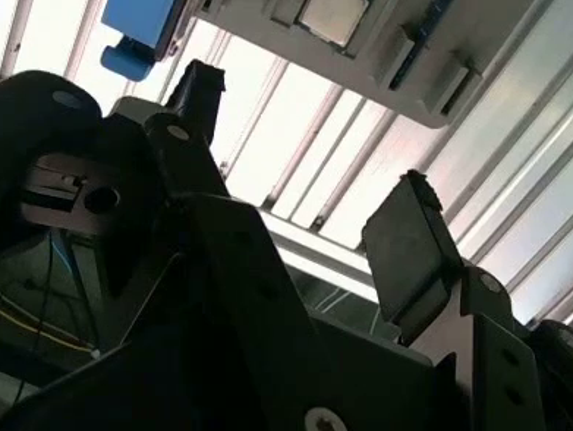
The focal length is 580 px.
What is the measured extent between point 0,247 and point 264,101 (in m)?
0.31

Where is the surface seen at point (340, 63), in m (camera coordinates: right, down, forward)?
(0.033, -0.093, 0.353)

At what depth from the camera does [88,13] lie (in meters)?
0.35

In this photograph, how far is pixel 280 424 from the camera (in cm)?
6.4

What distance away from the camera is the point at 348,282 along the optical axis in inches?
18.20

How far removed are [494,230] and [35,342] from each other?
152.5 centimetres

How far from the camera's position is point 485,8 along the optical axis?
1.093ft

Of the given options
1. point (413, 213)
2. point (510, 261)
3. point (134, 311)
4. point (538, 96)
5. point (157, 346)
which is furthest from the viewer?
point (510, 261)

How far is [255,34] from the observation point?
0.35 metres

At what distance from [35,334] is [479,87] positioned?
1578mm

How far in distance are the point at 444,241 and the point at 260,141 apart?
0.28m

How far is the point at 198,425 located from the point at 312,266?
0.39m

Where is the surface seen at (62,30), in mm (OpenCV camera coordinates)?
(-142, -118, 358)

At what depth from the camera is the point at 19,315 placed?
1607mm

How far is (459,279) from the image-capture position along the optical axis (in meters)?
0.12

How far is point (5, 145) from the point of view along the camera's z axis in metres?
0.09

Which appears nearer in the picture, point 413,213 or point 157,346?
point 157,346

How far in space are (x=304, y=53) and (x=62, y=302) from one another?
4.635 feet

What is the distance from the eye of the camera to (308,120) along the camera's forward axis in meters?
0.39

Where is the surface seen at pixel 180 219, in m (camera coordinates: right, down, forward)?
(-0.016, 0.000, 0.090)

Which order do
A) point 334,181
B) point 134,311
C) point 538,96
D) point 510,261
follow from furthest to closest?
point 510,261 > point 334,181 > point 538,96 > point 134,311

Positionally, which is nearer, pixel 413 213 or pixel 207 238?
pixel 207 238

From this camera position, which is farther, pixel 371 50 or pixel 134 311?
pixel 371 50
